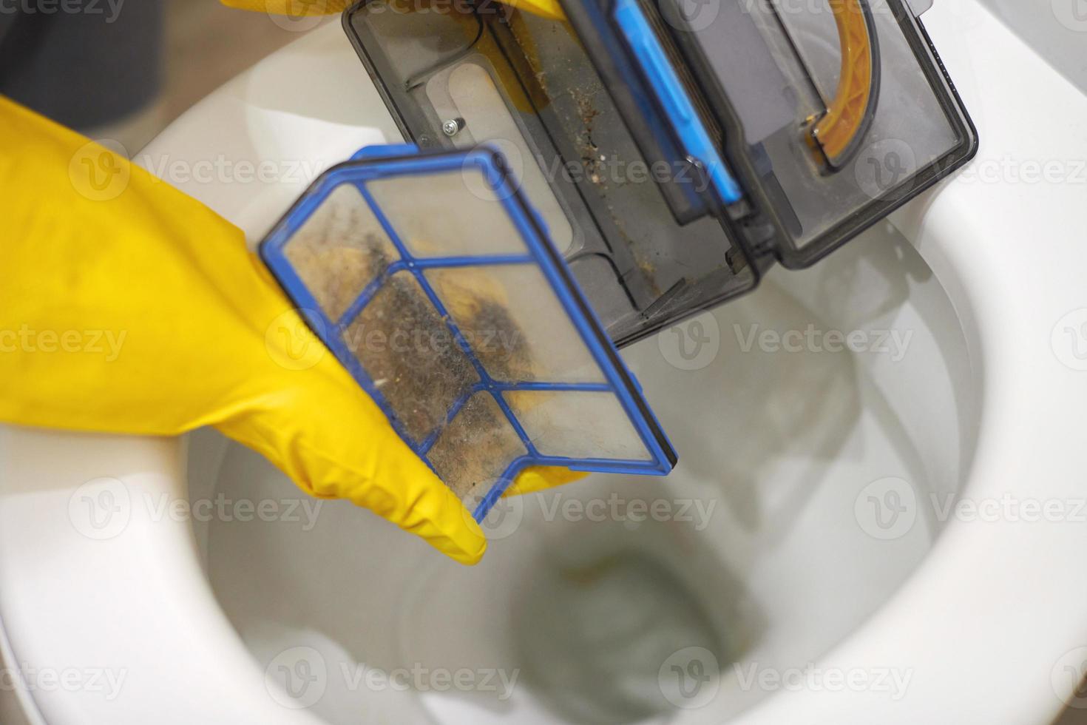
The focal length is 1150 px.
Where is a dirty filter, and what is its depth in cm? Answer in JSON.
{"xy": [460, 322], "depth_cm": 33.3}
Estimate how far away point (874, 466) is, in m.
0.370
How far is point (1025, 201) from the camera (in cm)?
31.4
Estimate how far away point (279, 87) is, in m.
0.336
